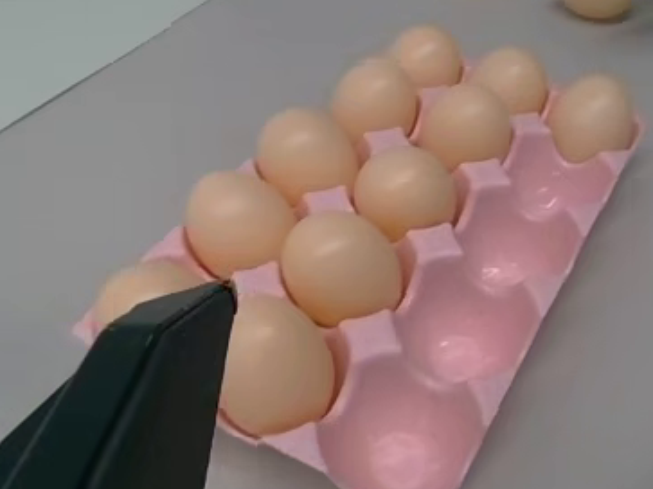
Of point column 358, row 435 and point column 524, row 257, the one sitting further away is point column 524, row 257.
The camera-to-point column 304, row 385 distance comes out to eight inches.
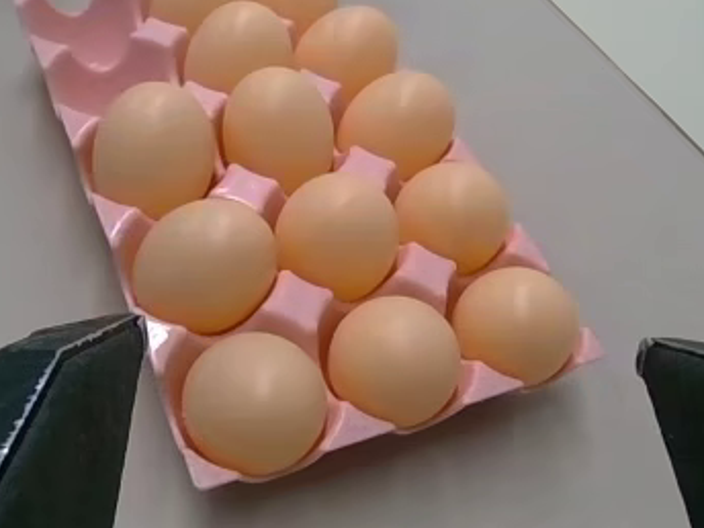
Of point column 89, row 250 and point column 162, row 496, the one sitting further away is point column 89, row 250.
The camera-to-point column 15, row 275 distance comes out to eleven inches.
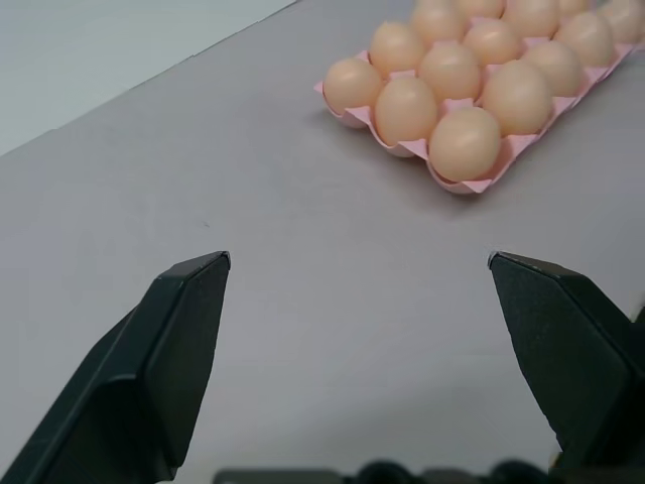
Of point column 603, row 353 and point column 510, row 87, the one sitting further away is point column 510, row 87.
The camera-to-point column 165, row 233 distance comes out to nine inches.
